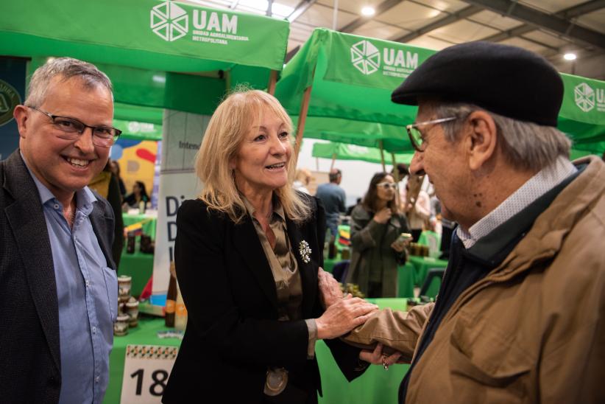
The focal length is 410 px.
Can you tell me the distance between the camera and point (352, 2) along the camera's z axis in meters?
8.37

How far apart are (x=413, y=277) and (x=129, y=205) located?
5.80 meters

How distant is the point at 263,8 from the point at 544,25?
5.75 metres

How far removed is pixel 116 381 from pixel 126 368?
191 millimetres

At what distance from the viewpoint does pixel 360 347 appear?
1.57 m

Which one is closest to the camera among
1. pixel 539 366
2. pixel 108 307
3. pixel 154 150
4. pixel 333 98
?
pixel 539 366

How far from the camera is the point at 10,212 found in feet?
4.07

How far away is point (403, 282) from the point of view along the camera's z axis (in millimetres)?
5562

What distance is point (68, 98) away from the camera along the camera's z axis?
1.36 meters

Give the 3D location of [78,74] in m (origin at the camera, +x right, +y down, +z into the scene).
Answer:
(-0.76, -0.43, 1.38)

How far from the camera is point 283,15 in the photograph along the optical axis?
9258 mm

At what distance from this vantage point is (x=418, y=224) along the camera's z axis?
7.04m

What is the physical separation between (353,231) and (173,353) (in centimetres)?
254

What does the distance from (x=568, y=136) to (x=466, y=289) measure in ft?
1.51

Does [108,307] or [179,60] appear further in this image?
[179,60]

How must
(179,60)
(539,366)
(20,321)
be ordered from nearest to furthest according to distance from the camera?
(539,366)
(20,321)
(179,60)

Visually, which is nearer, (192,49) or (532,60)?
(532,60)

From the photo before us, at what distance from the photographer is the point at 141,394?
224cm

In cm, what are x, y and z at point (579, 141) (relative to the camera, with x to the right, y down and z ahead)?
(323, -70, 474)

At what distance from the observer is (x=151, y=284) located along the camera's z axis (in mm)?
3340

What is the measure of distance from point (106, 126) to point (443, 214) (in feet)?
3.94

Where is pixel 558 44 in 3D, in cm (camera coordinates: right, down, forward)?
(620, -380, 984)

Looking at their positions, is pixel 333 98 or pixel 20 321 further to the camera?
pixel 333 98
